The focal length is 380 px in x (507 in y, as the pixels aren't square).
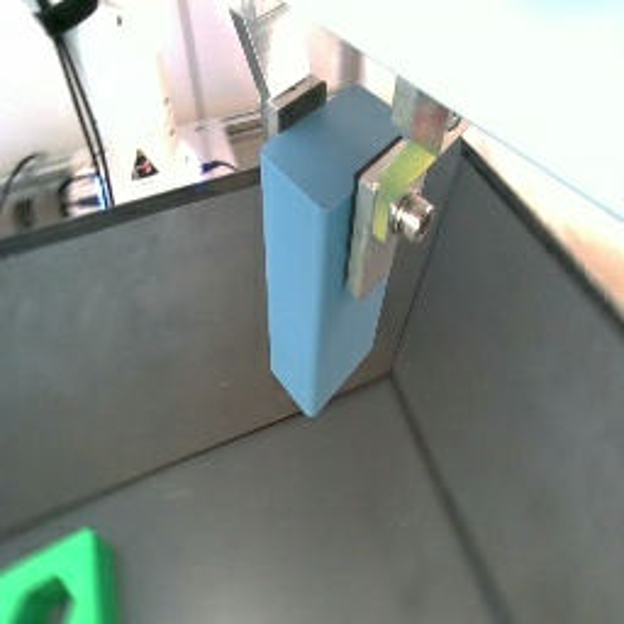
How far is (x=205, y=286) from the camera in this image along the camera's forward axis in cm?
42.5

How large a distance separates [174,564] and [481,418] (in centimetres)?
34.0

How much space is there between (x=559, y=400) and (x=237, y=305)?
1.092 feet

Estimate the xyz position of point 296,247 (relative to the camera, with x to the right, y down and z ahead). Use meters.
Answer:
(-0.003, -0.018, 0.134)

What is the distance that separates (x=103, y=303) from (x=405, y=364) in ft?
1.160

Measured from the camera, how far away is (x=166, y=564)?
0.388 meters

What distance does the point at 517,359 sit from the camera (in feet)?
1.271

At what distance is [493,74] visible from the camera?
0.215 ft

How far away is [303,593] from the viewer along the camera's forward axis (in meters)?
0.374

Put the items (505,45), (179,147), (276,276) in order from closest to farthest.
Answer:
(505,45) → (276,276) → (179,147)

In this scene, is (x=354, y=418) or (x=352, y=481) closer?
(x=352, y=481)

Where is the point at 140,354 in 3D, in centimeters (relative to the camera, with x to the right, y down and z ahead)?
(-17.9, 3.3, 41.4)

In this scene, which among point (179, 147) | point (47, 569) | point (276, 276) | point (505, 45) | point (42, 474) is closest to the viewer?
point (505, 45)

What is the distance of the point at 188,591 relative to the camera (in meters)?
0.376

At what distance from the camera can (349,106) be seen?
5.74 inches

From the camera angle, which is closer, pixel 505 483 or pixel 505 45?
pixel 505 45

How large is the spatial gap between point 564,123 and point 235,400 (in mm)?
415

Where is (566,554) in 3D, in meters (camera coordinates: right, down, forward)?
(0.231, 0.159, 0.333)

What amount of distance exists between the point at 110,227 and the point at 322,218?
35.2cm

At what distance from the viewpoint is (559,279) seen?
370 millimetres

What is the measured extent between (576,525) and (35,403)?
0.526 metres

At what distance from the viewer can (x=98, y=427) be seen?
0.410 meters
